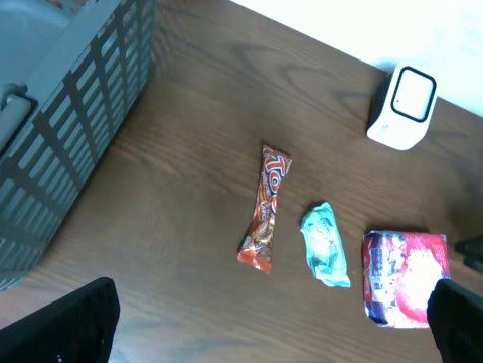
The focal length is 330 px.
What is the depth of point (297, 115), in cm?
56.1
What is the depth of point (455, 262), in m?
0.556
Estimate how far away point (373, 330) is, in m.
0.480
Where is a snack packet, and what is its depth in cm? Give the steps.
Position in the image: (406, 262)
Opposite edges: (406, 233), (406, 327)
Size in pixels = 327 - 233 = 94 px
Real size ≈ 13.1 cm
Depth = focal length × real size / size in pixels = 330 × 13.1 / 94 = 46.0 cm
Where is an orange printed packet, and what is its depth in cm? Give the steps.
Position in the image: (254, 255)
Opposite edges: (253, 266), (279, 152)
Size in pixels = √((279 - 253)² + (266 - 152)²) = 117 px
Real size ≈ 16.9 cm
Depth = focal length × real size / size in pixels = 330 × 16.9 / 117 = 47.7 cm
